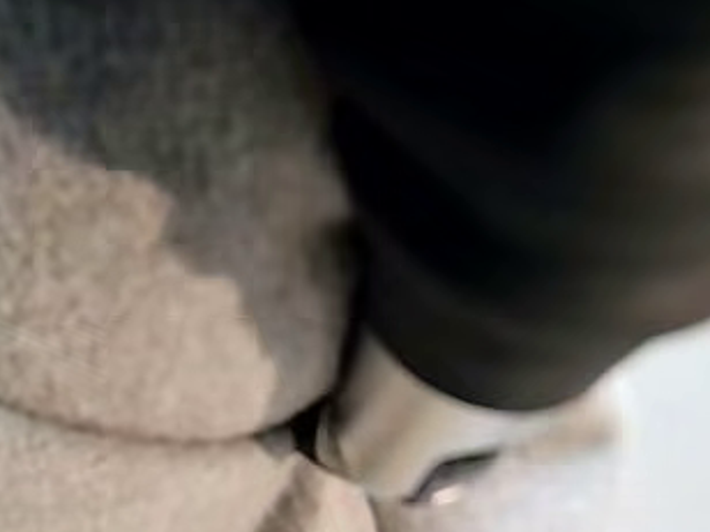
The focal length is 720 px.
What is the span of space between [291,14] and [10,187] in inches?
1.28

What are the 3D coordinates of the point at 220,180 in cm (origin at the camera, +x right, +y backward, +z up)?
(-1.4, -7.3, 0.9)

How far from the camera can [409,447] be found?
3.25 inches

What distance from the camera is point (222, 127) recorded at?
0.241 feet

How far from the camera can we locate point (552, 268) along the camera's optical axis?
2.58 inches

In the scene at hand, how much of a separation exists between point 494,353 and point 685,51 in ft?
0.113

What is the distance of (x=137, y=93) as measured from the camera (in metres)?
0.072

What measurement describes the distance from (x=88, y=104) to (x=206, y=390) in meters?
0.031

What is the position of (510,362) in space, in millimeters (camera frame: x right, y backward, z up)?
(16, -76, -10)

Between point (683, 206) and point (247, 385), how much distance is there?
0.042 m

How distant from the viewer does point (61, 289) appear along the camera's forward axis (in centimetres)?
6.8

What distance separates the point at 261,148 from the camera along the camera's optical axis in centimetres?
7.4

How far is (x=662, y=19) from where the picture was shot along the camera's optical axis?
0.049 m

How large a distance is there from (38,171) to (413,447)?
0.050 m

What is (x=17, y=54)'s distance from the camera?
70mm

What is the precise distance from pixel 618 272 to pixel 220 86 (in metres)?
0.041

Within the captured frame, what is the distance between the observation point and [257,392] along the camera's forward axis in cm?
7.4

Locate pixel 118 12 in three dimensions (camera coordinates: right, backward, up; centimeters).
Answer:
(-2.4, -7.2, 2.5)
